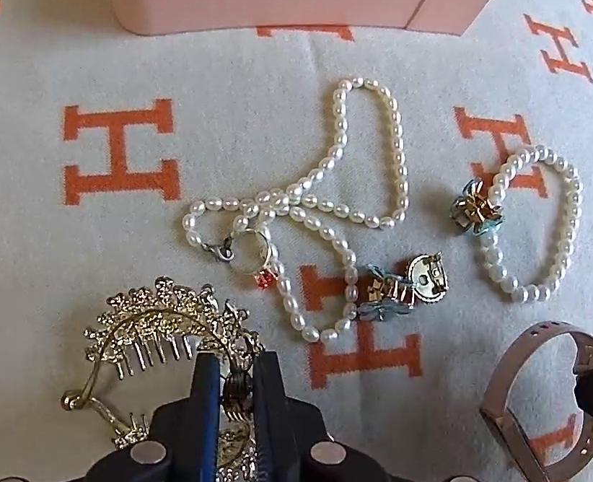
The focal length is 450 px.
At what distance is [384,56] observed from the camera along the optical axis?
19.6cm

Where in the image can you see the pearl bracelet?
(540, 228)

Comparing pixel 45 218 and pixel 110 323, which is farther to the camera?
pixel 45 218

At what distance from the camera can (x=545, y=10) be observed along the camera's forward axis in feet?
0.78

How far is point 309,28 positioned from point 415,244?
10.9cm

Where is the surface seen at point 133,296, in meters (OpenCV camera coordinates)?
(-0.050, 0.017, 0.130)

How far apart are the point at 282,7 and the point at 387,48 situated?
0.180ft

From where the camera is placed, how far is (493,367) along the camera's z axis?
0.561 feet

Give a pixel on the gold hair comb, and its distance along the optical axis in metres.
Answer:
[157,335], 0.131 metres

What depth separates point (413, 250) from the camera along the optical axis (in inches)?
6.89

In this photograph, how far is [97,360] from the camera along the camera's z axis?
0.456 feet

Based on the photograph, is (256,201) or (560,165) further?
(560,165)

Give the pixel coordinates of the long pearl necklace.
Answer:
(345, 198)

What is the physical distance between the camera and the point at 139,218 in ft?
0.52

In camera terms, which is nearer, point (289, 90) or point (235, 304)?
point (235, 304)

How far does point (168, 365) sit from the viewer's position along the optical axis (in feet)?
0.48

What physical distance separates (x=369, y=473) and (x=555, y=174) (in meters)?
0.19

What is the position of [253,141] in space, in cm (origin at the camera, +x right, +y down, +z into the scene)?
(-1.6, -4.0, 17.3)

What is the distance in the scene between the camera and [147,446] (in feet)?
0.25

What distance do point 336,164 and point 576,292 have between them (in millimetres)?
137
